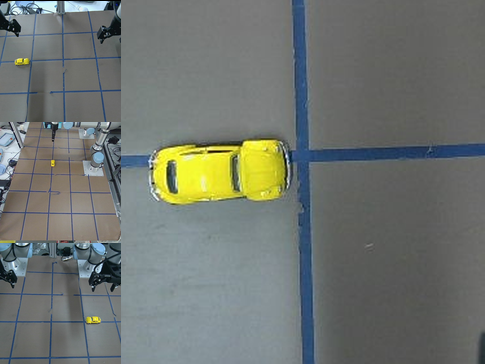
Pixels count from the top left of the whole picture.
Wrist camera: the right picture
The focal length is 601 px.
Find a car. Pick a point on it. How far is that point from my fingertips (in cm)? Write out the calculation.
Where the fingertips would meet: at (290, 347), depth ≈ 16.0 cm
Car: at (217, 172), depth ≈ 45.9 cm
Ahead = object depth - fingertip depth = 45.9 - 16.0 = 29.9 cm
Right of the fingertips ≈ -3.2 cm
Down from the fingertips ≈ -2.6 cm
Straight-line distance = √(ahead² + right² + down²) = √(29.9² + (-3.2)² + (-2.6)²) = 30.2 cm
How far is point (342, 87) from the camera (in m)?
0.488
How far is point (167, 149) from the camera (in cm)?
48.5
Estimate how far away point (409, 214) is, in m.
0.487
